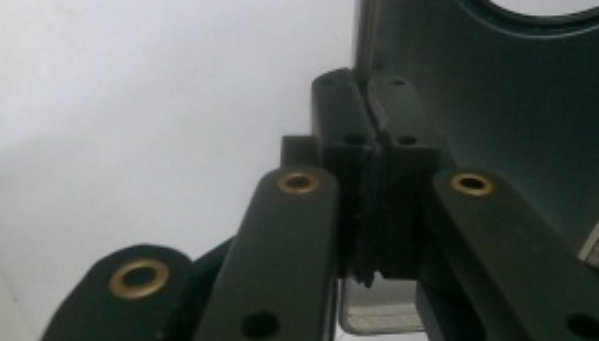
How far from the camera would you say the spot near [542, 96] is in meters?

I'd estimate 0.13 m.

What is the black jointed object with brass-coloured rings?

It is a robot gripper with its two jaws closed together.

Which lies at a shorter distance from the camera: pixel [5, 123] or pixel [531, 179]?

Pixel [531, 179], I think.

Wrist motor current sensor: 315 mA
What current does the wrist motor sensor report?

315 mA

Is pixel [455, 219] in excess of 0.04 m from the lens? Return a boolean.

True

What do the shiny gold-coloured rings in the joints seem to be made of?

Metal, probably brass or bronze

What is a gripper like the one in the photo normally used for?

Grasping and holding objects

